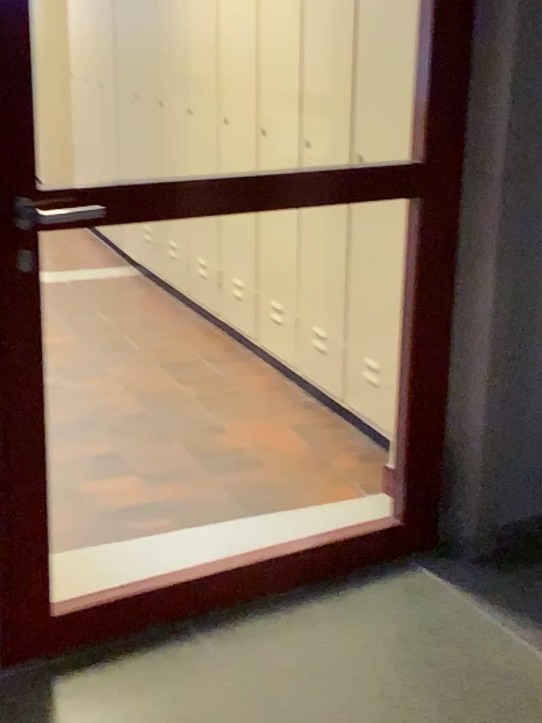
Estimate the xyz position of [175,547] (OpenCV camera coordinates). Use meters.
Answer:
(-0.27, 0.52, 3.14)

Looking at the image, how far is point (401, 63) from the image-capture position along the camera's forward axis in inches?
133

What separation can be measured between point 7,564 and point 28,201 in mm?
814

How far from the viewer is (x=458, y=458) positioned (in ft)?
9.97

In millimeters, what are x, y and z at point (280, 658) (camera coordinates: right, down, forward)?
(21, 688, 2644)

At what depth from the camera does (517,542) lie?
3167 mm

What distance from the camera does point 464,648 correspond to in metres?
2.70

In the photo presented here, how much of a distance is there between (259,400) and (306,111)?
1.11 metres

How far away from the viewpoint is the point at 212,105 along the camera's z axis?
4799mm

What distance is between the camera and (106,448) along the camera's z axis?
375 cm

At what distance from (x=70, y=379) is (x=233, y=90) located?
136cm

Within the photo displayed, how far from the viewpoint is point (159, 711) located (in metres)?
2.44

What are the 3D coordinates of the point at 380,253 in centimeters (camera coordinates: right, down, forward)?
(37, -37, 375)

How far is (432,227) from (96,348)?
235 centimetres

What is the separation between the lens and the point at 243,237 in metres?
4.70

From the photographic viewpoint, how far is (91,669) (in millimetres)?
2566
